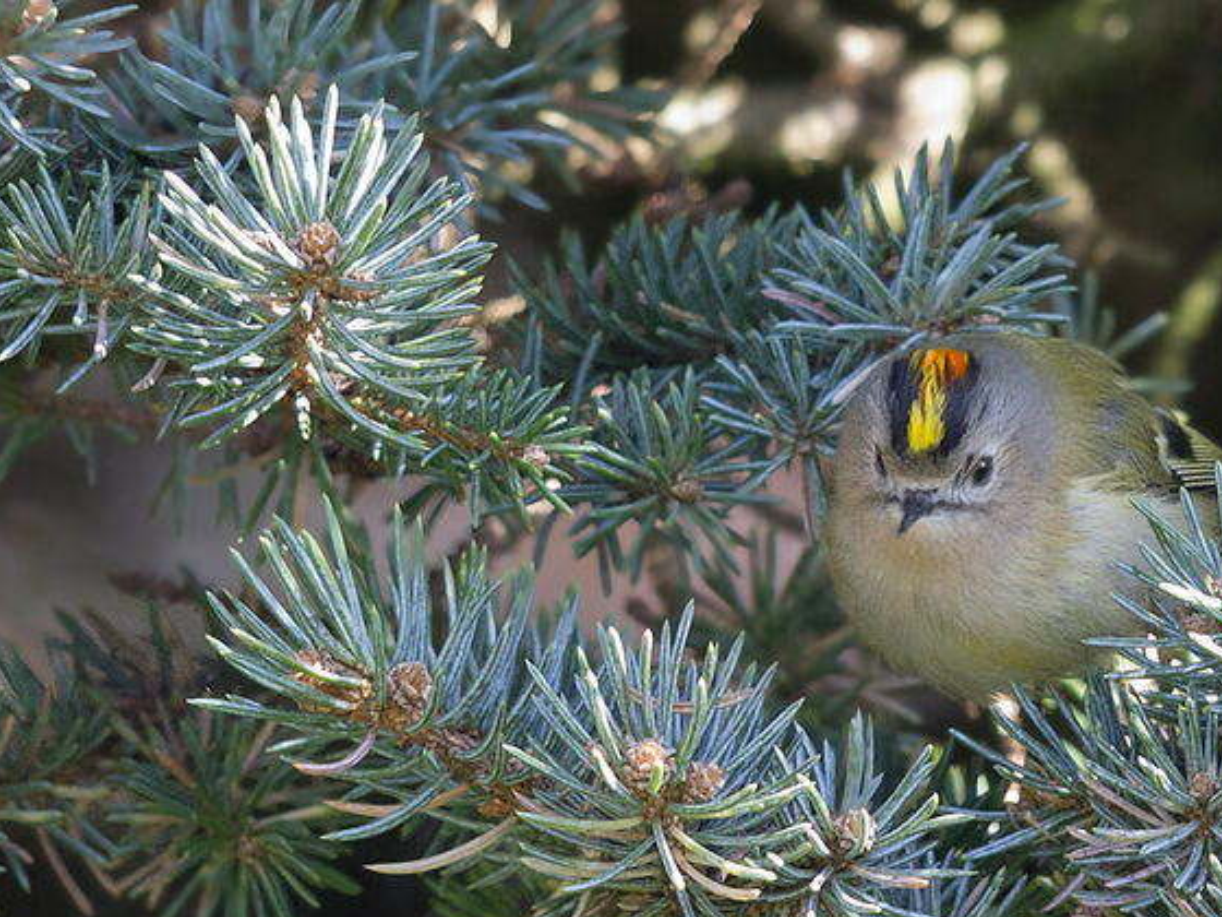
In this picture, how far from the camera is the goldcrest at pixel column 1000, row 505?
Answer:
16.0 in.
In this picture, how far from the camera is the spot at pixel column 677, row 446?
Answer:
13.3 in.
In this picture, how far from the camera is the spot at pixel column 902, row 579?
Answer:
15.5 in.
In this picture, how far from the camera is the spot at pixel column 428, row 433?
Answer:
12.3 in.
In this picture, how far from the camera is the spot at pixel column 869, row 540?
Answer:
15.5 in.
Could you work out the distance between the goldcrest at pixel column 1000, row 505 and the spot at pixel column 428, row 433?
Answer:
4.6 in.
